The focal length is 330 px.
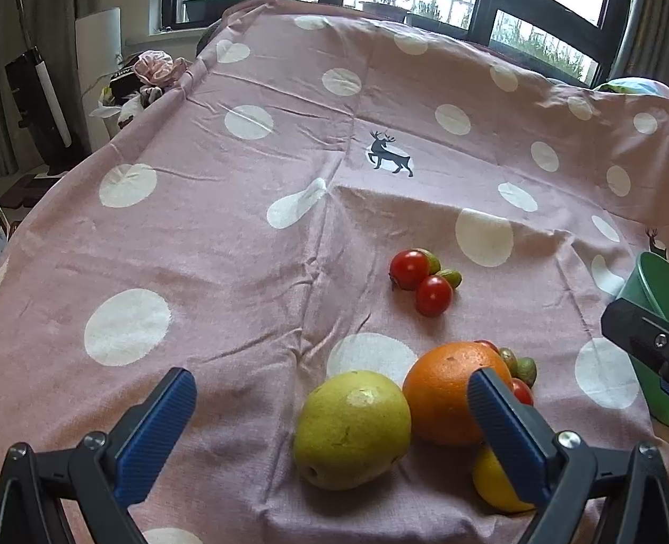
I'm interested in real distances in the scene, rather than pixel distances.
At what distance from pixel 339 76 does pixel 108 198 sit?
1.334 feet

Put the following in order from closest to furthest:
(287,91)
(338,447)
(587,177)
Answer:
(338,447), (287,91), (587,177)

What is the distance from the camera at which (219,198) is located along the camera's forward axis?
31.0 centimetres

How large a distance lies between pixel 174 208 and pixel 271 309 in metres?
0.17

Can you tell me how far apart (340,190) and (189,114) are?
0.25 meters

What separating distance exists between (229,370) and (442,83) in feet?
1.90

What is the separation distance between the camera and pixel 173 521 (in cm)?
10.9

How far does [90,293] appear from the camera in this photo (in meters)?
0.21

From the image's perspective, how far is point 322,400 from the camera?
5.43 inches

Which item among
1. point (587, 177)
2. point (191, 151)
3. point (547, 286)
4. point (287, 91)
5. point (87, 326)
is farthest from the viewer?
point (587, 177)

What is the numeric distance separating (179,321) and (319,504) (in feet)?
0.50

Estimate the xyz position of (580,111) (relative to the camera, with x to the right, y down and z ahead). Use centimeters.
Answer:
(52.9, -34.9, 48.6)

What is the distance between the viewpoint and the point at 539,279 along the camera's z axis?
0.905ft

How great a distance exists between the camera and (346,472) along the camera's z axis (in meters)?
0.12

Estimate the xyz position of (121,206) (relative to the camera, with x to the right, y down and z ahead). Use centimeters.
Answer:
(-21.6, -6.8, 27.5)

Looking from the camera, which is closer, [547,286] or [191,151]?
[547,286]

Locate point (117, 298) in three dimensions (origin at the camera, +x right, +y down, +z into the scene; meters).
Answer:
(-0.166, 0.019, 0.209)

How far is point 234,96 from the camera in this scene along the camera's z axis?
40.4 cm

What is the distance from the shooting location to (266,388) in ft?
0.50

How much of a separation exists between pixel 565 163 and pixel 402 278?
0.52 meters

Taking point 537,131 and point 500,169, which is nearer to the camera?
point 500,169

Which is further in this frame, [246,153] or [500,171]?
[500,171]

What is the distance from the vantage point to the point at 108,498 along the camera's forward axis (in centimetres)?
4.3
